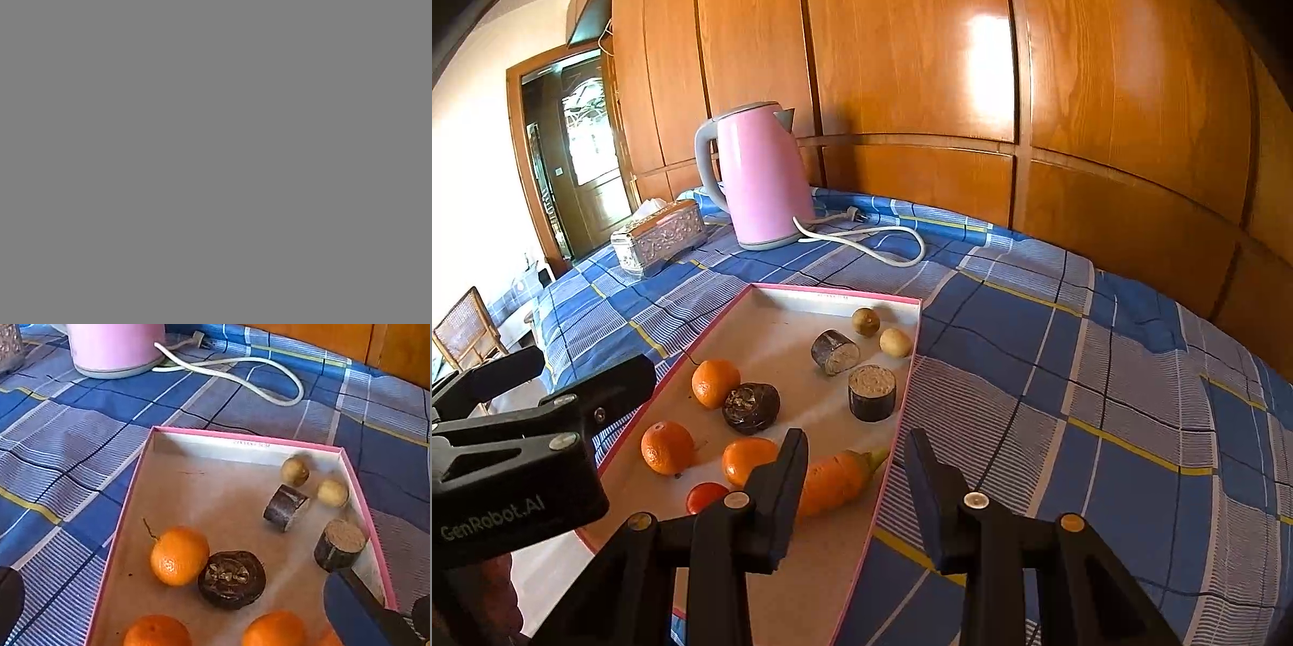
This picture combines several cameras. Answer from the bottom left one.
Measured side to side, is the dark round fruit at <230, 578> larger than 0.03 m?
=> Yep
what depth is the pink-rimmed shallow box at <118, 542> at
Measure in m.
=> It's about 0.234 m away.
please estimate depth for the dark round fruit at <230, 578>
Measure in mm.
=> It's 216 mm away.
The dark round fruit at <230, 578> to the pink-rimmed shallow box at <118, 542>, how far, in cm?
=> It's about 7.7 cm.
